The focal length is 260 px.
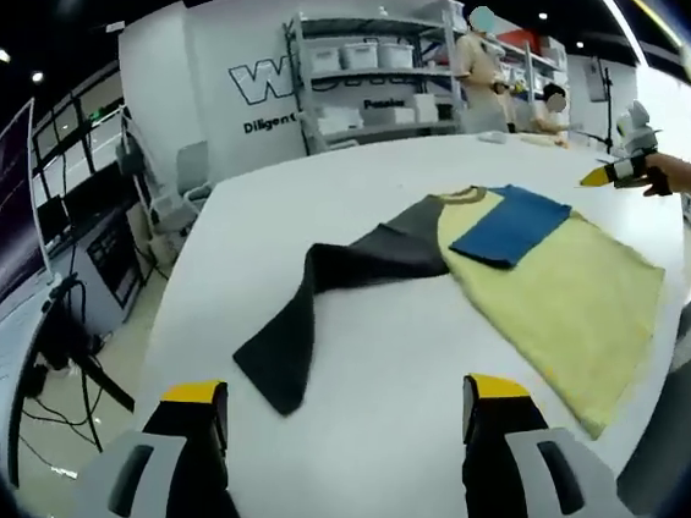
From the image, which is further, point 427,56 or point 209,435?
point 427,56

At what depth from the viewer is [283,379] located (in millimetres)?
197

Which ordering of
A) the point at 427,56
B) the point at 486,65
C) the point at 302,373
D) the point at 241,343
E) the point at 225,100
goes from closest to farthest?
the point at 302,373 < the point at 241,343 < the point at 486,65 < the point at 225,100 < the point at 427,56

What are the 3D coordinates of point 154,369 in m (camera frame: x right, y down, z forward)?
(-0.214, 0.122, 0.212)

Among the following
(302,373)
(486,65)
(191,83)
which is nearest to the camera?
(302,373)

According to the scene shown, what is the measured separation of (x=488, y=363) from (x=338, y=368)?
128 mm

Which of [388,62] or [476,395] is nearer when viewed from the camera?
[476,395]

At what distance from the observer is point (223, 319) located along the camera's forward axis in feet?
0.892

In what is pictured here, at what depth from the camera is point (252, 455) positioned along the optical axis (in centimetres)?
14.2

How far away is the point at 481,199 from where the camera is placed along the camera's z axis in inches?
16.79

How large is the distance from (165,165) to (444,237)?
7.795ft

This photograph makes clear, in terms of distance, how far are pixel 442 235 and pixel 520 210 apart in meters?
0.180

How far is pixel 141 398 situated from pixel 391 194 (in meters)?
0.525

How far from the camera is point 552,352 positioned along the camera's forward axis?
0.164m

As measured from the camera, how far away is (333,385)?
191 mm

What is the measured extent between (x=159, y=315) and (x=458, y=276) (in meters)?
0.391

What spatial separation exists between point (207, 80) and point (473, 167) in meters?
2.501

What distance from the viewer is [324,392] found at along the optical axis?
0.186 metres

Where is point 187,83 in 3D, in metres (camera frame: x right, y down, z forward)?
(-1.385, -1.556, 1.575)

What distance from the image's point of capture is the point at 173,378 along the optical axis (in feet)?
0.669

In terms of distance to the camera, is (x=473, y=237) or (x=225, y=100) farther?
(x=225, y=100)

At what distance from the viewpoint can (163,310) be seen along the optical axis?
0.979ft

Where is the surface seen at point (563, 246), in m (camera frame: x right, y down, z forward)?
(0.318, -0.021, 0.280)
